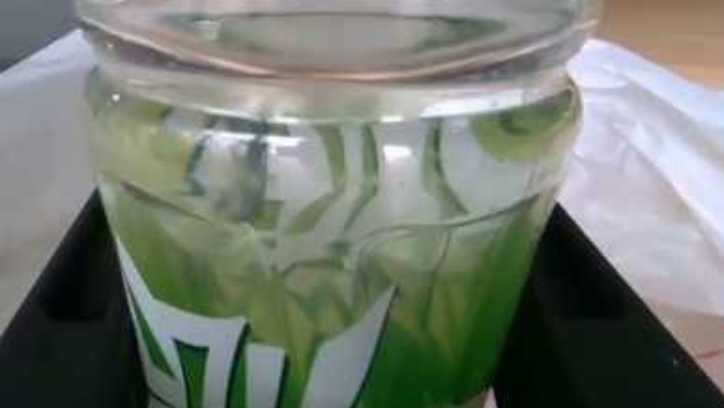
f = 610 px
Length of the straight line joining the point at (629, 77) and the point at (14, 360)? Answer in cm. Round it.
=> 19
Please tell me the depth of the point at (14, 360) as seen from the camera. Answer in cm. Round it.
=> 7
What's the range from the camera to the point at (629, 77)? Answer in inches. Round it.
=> 8
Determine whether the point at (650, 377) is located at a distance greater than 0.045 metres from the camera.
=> yes
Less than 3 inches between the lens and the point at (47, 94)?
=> no
